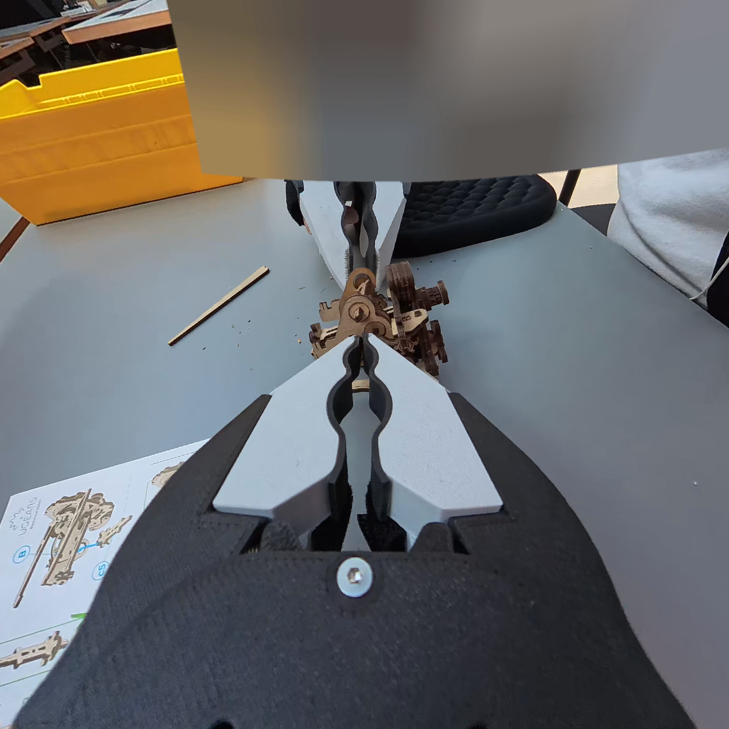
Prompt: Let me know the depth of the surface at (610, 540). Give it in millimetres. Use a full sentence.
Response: Looking through the camera, the surface at (610, 540) is about 137 mm away.

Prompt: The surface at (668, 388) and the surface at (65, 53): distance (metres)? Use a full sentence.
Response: The surface at (668, 388) and the surface at (65, 53) are 5.242 m apart.

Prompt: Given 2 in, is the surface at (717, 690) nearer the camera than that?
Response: nope

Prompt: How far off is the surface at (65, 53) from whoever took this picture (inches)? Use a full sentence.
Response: Along the camera's viewing axis, the surface at (65, 53) is 119.1 in out.

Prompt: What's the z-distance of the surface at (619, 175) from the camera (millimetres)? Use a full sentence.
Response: The surface at (619, 175) lies at roughly 249 mm from the camera.

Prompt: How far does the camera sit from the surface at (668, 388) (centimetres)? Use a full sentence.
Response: Relative to the camera, the surface at (668, 388) sits at a depth of 17.5 cm.

